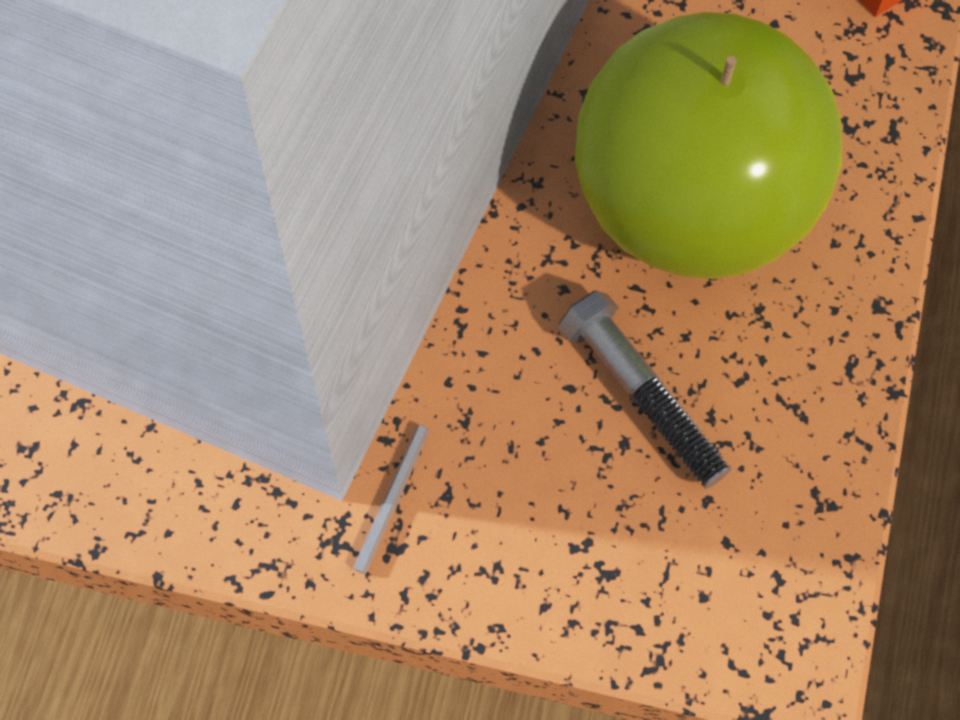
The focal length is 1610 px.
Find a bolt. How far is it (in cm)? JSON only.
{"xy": [642, 384], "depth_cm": 45.3}
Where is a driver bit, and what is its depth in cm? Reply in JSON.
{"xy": [391, 500], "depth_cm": 44.8}
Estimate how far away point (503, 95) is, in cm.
44.4
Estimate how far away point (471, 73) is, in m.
0.396
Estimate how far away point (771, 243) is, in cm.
43.8
